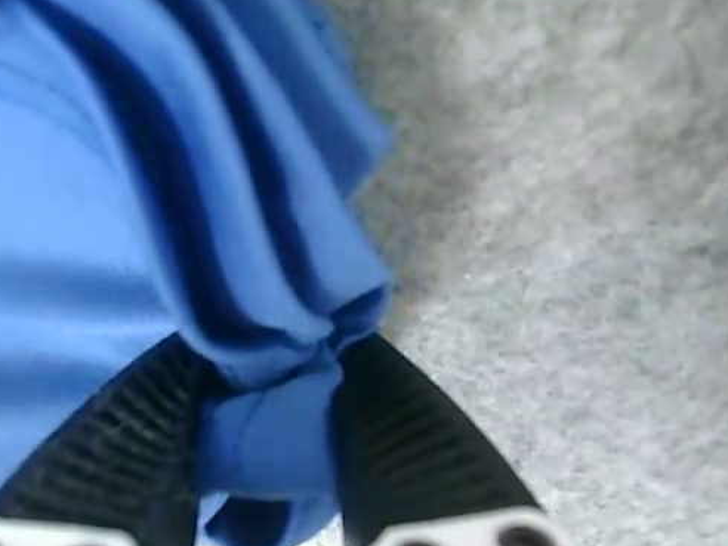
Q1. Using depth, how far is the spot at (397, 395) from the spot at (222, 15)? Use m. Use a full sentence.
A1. The Euclidean distance from the spot at (397, 395) to the spot at (222, 15) measures 0.061 metres.

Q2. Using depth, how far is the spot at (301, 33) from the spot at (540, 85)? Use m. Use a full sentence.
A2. The Euclidean distance from the spot at (301, 33) to the spot at (540, 85) measures 0.032 metres.

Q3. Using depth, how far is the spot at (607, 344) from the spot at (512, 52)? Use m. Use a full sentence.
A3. The Euclidean distance from the spot at (607, 344) to the spot at (512, 52) measures 0.057 metres.

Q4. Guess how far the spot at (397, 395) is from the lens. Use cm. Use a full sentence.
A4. From the lens, the spot at (397, 395) is about 10.6 centimetres away.

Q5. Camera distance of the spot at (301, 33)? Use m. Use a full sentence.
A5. Relative to the camera, the spot at (301, 33) sits at a depth of 0.079 metres.

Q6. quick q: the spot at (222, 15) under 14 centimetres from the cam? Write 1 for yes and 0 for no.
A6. 1

